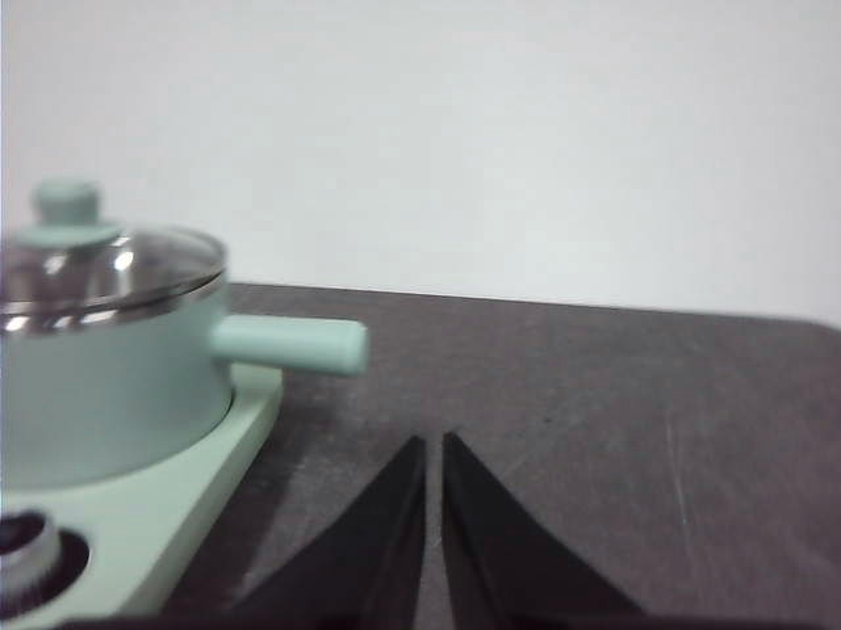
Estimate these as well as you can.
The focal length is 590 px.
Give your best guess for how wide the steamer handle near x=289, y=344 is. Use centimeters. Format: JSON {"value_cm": 2.8}
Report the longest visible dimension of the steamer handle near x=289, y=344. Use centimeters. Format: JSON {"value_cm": 8.4}
